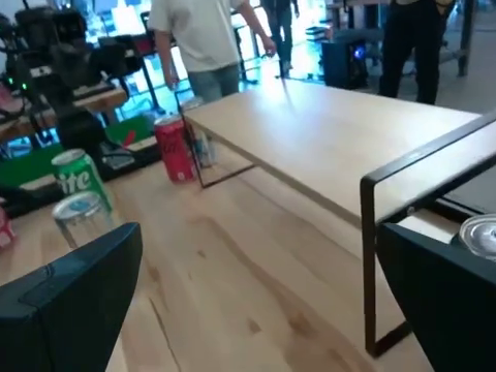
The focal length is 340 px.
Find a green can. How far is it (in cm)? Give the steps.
Position in the image: (78, 177)
Edge pixels: (64, 192), (98, 177)
Apparent size = √((98 - 64)² + (192 - 177)²) = 37 px
Real size ≈ 5.8 cm
Depth = focal length · real size / apparent size = 340 · 5.8 / 37 = 53.3 cm
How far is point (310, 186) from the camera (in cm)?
27.8
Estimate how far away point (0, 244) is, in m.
0.566
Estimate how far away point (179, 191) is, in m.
0.632
